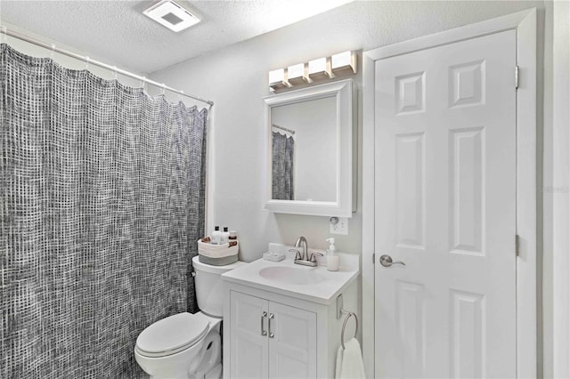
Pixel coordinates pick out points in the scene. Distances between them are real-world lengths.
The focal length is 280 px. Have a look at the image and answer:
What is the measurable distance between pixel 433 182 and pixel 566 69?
1.00m

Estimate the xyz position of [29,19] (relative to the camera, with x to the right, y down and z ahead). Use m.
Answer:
(-1.72, -1.15, 1.90)

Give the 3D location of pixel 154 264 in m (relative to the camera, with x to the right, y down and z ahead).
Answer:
(-0.91, 0.53, 1.98)

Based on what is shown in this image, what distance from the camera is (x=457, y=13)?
144cm

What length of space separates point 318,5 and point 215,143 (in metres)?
1.24

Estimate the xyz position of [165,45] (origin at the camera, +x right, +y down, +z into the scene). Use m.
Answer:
(-0.97, -1.16, 2.28)

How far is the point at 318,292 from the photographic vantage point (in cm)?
136

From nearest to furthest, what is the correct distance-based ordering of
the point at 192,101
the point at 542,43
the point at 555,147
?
1. the point at 555,147
2. the point at 542,43
3. the point at 192,101

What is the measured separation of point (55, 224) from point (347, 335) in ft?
5.41

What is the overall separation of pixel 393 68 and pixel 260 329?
1592 millimetres

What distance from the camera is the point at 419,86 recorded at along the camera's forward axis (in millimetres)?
1502

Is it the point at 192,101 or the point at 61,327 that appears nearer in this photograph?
the point at 61,327

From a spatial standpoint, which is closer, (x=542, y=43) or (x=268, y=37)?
(x=542, y=43)

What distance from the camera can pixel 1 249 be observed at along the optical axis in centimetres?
128

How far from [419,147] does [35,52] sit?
2.66 m

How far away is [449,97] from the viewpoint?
4.66 ft

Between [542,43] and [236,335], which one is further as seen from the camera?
[236,335]

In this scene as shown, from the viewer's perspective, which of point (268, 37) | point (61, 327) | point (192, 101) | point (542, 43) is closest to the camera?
point (542, 43)

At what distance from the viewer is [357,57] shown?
5.56ft

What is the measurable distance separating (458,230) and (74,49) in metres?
3.03

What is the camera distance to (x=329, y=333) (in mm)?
1326

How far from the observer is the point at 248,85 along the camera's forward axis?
7.02 ft

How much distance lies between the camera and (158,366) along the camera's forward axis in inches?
60.5
